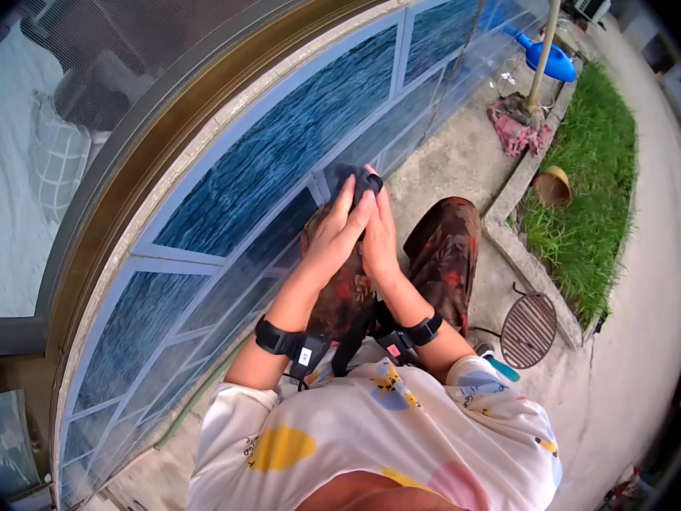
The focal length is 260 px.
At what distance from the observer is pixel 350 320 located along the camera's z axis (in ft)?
1.613

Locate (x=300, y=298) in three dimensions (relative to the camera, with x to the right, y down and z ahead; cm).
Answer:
(-4.6, 4.9, 29.5)

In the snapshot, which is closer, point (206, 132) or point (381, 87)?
point (206, 132)

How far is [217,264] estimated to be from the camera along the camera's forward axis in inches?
14.03

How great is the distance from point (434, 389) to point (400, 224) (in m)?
0.697

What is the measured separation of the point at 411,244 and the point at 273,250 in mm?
337

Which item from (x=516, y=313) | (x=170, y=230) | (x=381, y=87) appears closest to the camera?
(x=170, y=230)

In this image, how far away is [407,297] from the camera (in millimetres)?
345

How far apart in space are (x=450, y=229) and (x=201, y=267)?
41.0 cm

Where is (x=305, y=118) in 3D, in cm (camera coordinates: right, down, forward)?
(-3.7, -15.1, 25.9)

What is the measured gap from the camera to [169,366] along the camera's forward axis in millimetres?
469

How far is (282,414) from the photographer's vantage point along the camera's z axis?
0.259m

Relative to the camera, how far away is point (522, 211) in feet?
2.970

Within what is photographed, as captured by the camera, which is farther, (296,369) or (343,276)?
(343,276)

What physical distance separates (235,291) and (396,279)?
336mm

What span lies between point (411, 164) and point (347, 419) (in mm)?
873

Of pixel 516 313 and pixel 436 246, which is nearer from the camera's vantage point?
pixel 436 246

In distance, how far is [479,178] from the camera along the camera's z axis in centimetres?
87.7

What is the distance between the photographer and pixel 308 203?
46.8cm

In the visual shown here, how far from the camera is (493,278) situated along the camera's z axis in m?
0.862

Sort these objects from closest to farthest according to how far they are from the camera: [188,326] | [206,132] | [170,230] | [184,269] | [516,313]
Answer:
[206,132] < [170,230] < [184,269] < [188,326] < [516,313]

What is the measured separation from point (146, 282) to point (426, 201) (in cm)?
87.9

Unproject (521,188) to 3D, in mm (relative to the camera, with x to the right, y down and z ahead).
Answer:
(691, -253, 802)
